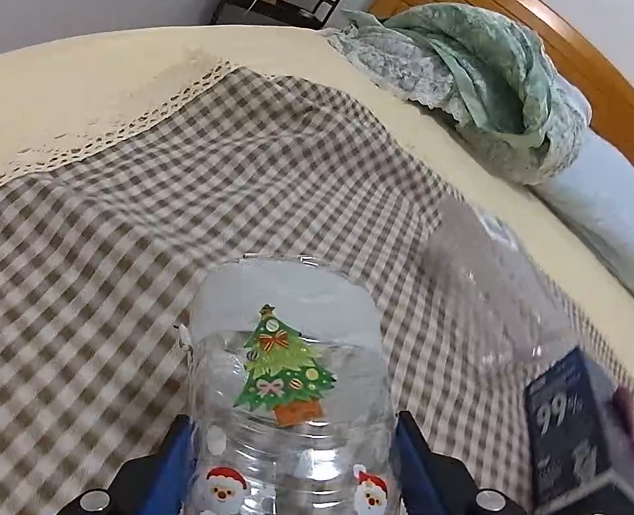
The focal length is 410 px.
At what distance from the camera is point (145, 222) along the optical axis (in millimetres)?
198

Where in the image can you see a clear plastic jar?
(290, 438)

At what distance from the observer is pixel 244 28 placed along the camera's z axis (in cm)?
67.6

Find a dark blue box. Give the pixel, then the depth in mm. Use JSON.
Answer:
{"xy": [576, 432], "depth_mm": 208}

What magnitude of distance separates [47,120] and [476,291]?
0.321 metres

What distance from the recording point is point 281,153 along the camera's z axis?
30.4 cm

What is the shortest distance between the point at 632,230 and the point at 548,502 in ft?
3.469

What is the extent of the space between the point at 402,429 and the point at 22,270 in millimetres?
166

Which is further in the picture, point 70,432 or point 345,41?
point 345,41

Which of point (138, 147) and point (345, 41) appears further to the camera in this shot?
point (345, 41)

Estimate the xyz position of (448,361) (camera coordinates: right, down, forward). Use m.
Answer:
(0.085, 0.064, 0.248)

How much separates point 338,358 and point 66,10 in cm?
124.3

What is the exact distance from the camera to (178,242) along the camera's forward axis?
0.653ft

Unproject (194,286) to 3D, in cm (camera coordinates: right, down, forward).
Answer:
(-5.6, 1.3, 18.2)

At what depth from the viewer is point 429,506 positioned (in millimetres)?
77

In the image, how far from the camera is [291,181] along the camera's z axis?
296 millimetres

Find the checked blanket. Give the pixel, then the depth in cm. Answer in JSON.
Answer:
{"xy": [33, 307], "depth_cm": 13.9}

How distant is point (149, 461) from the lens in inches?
3.19

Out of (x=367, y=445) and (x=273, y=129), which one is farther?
(x=273, y=129)

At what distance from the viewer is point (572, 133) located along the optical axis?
744 mm
